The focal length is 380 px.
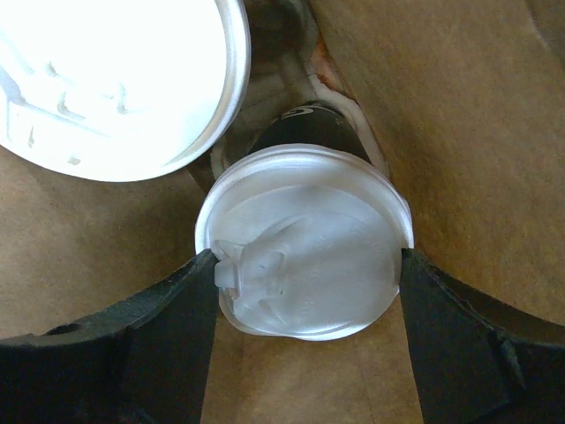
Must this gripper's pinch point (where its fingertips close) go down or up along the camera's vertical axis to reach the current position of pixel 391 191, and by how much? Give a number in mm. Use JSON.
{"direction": "up", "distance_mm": 25}

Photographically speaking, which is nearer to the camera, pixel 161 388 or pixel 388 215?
pixel 161 388

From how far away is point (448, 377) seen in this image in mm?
87

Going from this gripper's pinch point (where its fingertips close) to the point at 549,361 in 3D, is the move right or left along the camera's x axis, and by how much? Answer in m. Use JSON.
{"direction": "right", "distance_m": 0.025}

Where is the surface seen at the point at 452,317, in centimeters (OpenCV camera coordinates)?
(3.9, 2.4, 8.5)

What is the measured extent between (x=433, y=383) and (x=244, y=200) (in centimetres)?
7.9

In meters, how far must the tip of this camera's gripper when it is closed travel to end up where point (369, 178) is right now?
0.039

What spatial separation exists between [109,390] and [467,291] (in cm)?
8.1

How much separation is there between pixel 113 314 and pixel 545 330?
87mm

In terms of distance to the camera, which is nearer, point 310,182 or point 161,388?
point 161,388

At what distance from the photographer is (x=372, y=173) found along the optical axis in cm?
13.2

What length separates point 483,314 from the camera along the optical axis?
78mm

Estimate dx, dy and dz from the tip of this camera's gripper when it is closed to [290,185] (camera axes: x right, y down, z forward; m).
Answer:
(-0.008, -0.026, -0.023)

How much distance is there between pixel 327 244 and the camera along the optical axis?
0.131 m

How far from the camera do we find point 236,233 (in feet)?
0.434

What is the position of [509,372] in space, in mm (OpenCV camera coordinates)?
(37, 26, 59)

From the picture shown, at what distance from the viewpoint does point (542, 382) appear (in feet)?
0.167

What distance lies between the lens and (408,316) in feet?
0.402

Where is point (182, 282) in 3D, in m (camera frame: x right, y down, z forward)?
(-0.027, 0.019, 0.106)

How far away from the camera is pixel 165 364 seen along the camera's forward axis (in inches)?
3.48

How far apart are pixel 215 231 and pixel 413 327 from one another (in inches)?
2.86

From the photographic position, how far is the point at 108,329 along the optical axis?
0.075 meters

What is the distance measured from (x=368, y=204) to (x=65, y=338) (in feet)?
0.303

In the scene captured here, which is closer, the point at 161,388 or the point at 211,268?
the point at 161,388

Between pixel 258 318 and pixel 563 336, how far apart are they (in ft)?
0.331
